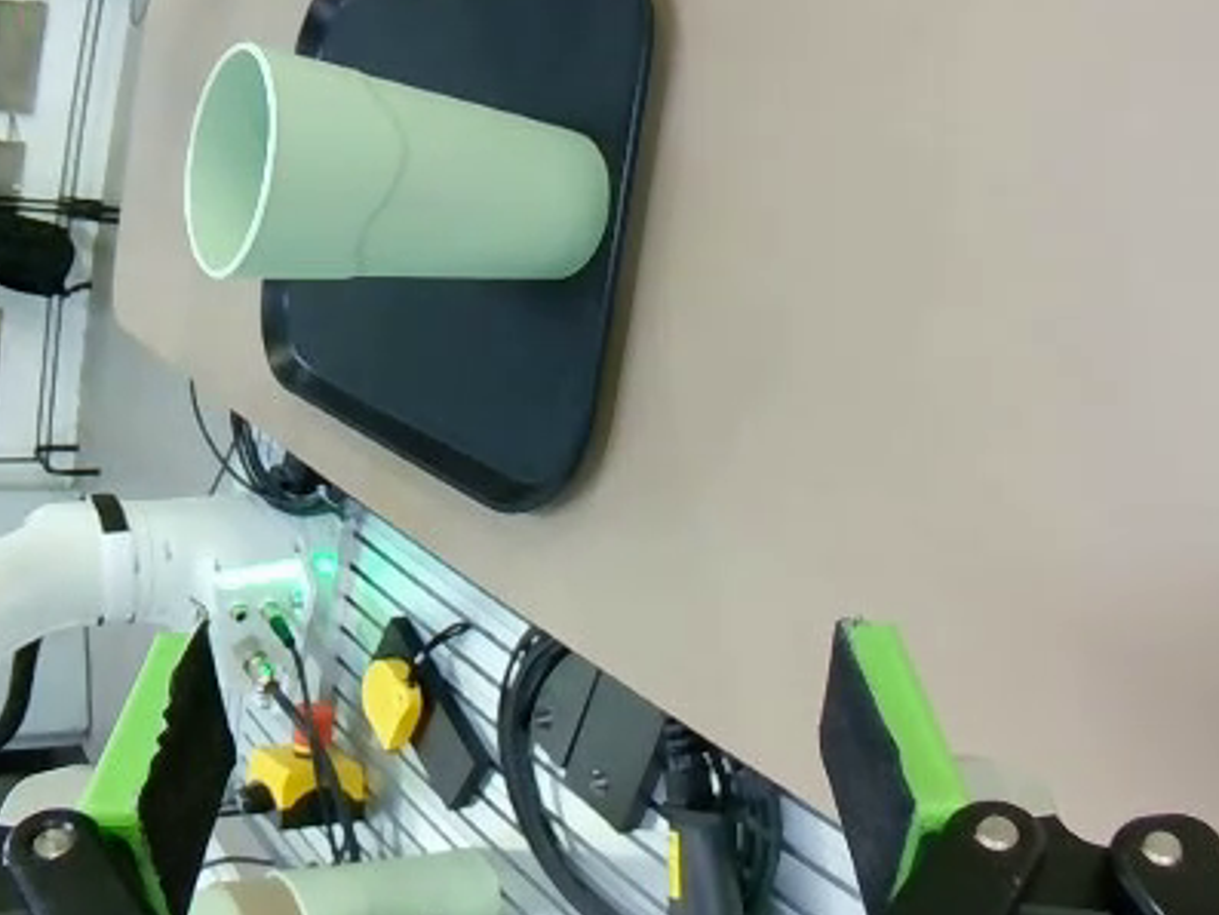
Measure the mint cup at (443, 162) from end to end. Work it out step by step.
Physical size ≈ 17.1 cm
Endpoints: (185, 162), (603, 162)
Size in the image = 603 - 185 = 418 px
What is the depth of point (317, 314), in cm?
68.6
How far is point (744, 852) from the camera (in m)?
0.550
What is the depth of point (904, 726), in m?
0.108
